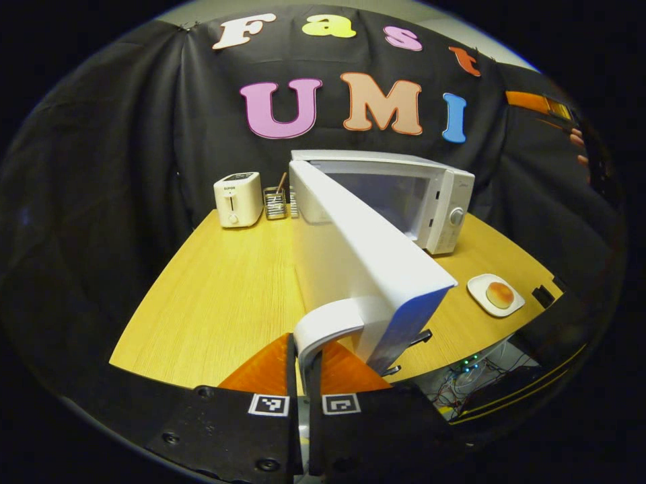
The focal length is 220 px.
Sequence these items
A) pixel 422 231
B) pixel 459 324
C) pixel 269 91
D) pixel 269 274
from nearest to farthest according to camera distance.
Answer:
pixel 459 324, pixel 269 274, pixel 422 231, pixel 269 91

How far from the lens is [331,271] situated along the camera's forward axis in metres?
0.165

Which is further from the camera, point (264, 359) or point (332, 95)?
point (332, 95)

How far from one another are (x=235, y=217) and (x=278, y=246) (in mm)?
181

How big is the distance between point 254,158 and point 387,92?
2.015ft

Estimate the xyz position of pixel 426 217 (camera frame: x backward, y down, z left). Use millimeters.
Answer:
(-480, -68, -255)

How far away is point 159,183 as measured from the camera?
573 millimetres

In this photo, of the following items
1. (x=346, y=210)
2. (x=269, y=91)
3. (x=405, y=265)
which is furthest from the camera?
(x=269, y=91)

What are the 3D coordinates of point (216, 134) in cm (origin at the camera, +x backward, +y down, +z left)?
(-65.0, -47.3, 39.3)

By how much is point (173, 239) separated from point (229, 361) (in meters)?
0.663

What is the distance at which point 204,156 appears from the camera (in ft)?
2.242

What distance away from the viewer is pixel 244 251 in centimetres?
50.5

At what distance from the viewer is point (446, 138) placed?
745 millimetres

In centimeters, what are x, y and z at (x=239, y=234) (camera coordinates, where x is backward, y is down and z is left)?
(-58.1, -2.4, 23.6)

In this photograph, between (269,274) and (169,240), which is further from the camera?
(169,240)

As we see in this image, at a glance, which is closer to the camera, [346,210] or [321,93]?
[346,210]

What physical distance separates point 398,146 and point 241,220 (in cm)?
68.2

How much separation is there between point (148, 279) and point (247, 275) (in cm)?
42.9

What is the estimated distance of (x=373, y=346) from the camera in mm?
100

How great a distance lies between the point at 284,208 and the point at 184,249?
34.7cm

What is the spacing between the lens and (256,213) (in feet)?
2.125

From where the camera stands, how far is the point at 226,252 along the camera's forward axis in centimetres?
49.6

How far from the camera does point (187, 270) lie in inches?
16.23
